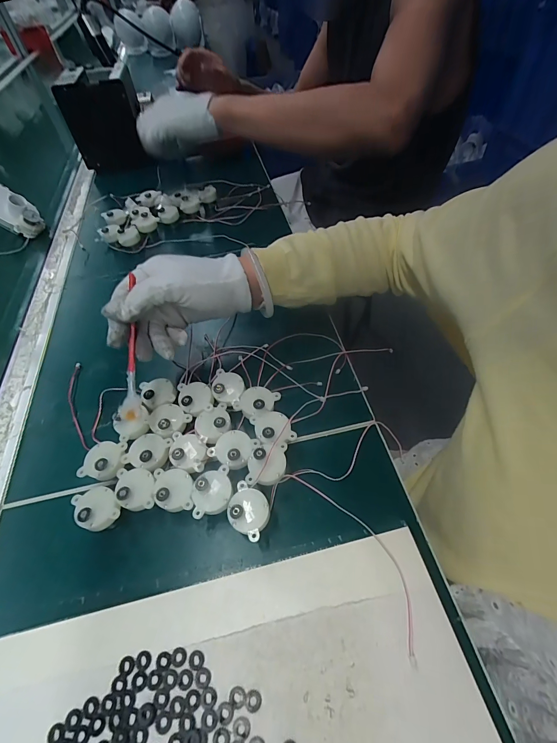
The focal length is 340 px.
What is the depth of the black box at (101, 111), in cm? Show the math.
Endpoints: (84, 67), (111, 172)
True size ≈ 21.4 cm
Size in pixels = √((111 − 84)² + (172 − 67)²) = 108 px
Distance from the camera = focal length × true size / size in pixels = 340 × 21.4 / 108 = 67.4 cm
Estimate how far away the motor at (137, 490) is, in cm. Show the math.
Endpoints: (135, 468), (135, 512)
True size ≈ 3.7 cm
Size in pixels = 512 − 468 = 44 px
Distance from the camera = focal length × true size / size in pixels = 340 × 3.7 / 44 = 28.6 cm
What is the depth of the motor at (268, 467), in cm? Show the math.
Endpoints: (266, 444), (266, 486)
True size ≈ 3.6 cm
Size in pixels = 486 − 444 = 42 px
Distance from the camera = focal length × true size / size in pixels = 340 × 3.6 / 42 = 29.1 cm
